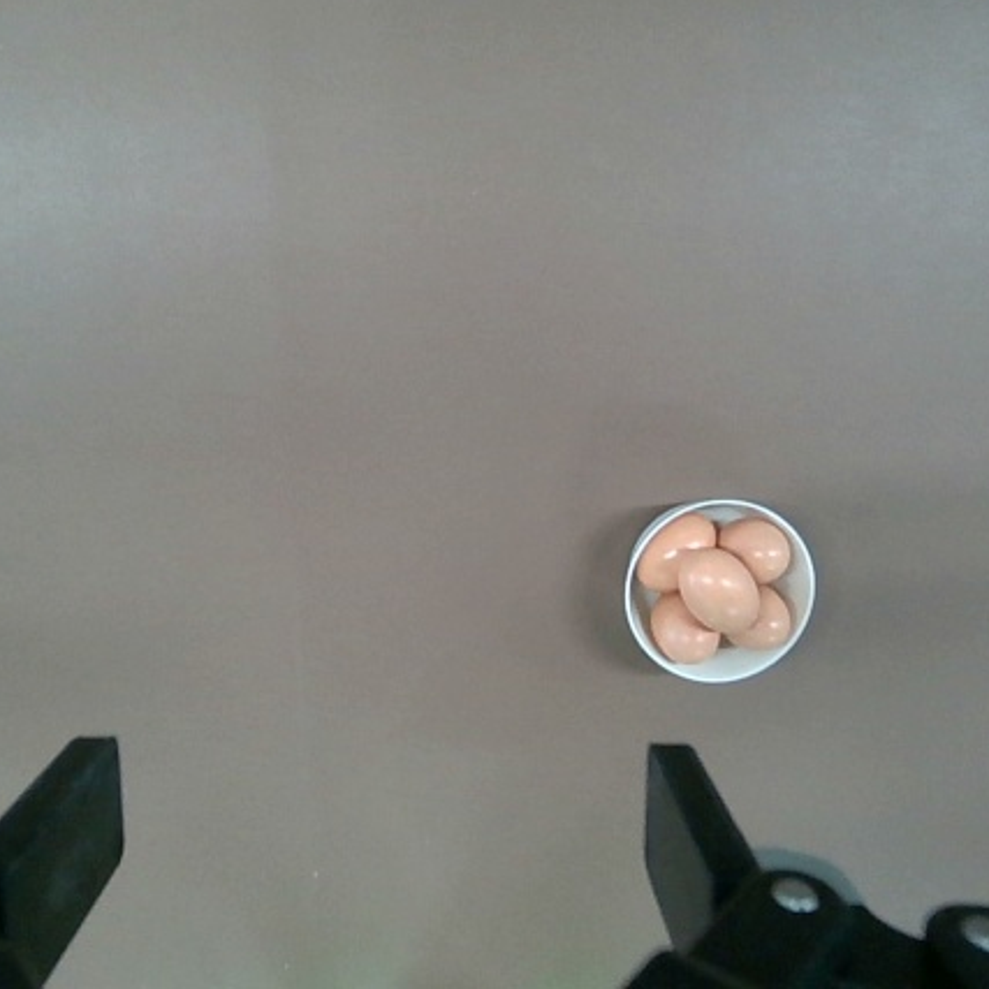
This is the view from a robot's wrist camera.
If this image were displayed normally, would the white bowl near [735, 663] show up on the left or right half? right
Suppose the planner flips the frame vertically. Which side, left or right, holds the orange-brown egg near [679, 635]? right
